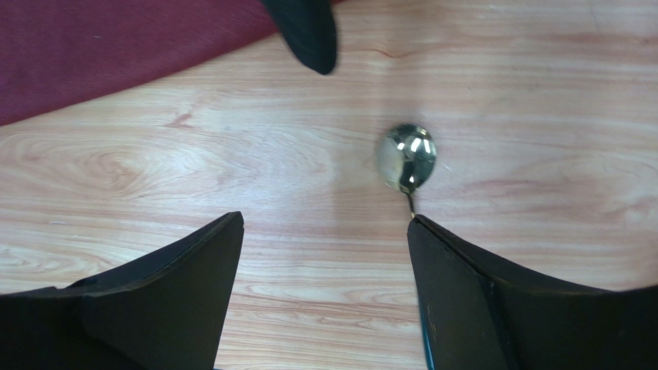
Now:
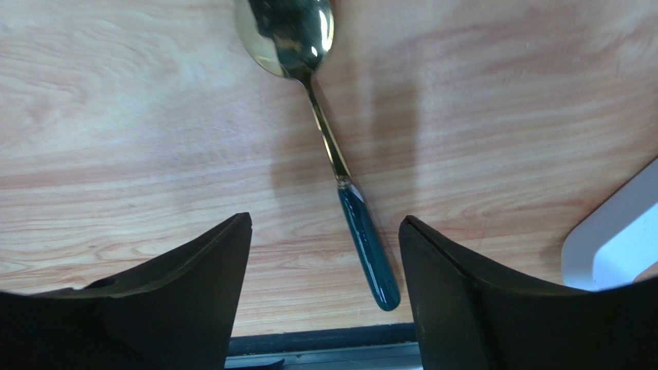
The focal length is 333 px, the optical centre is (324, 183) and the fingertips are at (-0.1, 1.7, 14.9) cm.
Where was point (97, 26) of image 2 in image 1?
[283, 136]
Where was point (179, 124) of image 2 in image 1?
[315, 205]
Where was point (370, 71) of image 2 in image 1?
[453, 195]
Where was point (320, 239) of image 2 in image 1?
[391, 307]
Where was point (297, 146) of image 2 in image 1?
[392, 235]
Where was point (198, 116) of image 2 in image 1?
[329, 202]
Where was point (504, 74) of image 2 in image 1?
[545, 214]
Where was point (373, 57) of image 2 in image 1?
[457, 187]
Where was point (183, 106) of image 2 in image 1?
[322, 194]
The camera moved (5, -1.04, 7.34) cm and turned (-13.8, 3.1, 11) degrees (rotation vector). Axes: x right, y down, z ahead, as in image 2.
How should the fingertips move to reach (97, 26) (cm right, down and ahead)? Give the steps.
Same point in image 1: (283, 136)
Lens distortion: small
With the camera's turn undone = (283, 136) rotated by (13.8, -3.1, -11) degrees = (244, 61)
Parallax in x = 244 - 97 = 147 px
Pixels from centre = 244 - 324 = -80 px
Depth = (focal length * move right - pixels from centre * move ahead) / parallax = (333 * 5 - (-80) * 7.34) / 147 = (1665 - (-587.2)) / 147 = 2252.2 / 147 = 15.3 cm
Right of the camera: about -10.6 cm
Down from the camera: about -7.4 cm
Offset = (right, down, depth) - fingertips = (-10.6, -7.4, 15.3) - (-0.1, 1.7, 14.9) = (-10.5, -9.1, 0.4) cm
Would the fingertips close on that exact spot? no
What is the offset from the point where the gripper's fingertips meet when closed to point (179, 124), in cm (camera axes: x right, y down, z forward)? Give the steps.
Same point in image 1: (315, 205)
Lens distortion: small
With the camera's turn undone = (315, 205) rotated by (13.8, -3.1, -11) degrees = (293, 128)
Parallax in x = 293 - 179 = 114 px
Pixels from centre = 293 - 324 = -31 px
Depth = (focal length * move right - pixels from centre * move ahead) / parallax = (333 * 5 - (-31) * 7.34) / 114 = (1665 - (-227.54)) / 114 = 1892.54 / 114 = 16.6 cm
Right of the camera = (x - centre x) * depth / focal length = (179 - 324) * 16.6 / 333 = -7.2 cm
Down from the camera = (y - centre y) * depth / focal length = (124 - 183) * 16.6 / 333 = -2.9 cm
Offset = (right, down, depth) - fingertips = (-7.2, -2.9, 16.6) - (-0.1, 1.7, 14.9) = (-7.1, -4.6, 1.7) cm
Would the fingertips close on that exact spot? no
